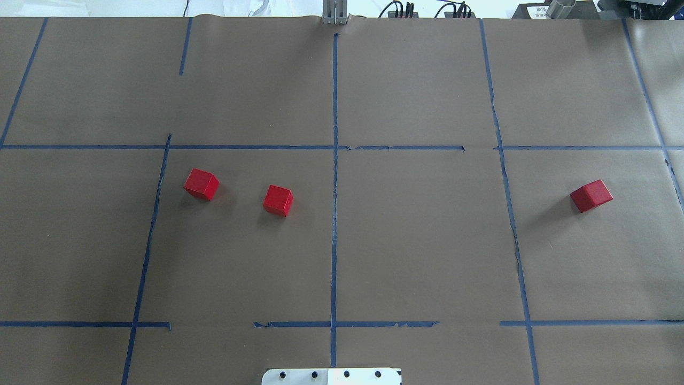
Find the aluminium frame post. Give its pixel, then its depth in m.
(334, 12), 0.992 m
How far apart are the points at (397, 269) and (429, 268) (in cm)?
6.8
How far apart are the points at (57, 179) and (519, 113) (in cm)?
111.2
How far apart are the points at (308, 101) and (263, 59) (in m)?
0.177
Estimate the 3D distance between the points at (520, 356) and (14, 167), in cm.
118.0
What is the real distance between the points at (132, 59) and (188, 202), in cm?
44.7
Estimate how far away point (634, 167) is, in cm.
88.8
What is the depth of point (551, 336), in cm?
75.4
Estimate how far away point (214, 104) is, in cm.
93.6
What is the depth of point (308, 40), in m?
1.016
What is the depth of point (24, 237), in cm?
81.1
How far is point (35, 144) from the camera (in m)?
0.893
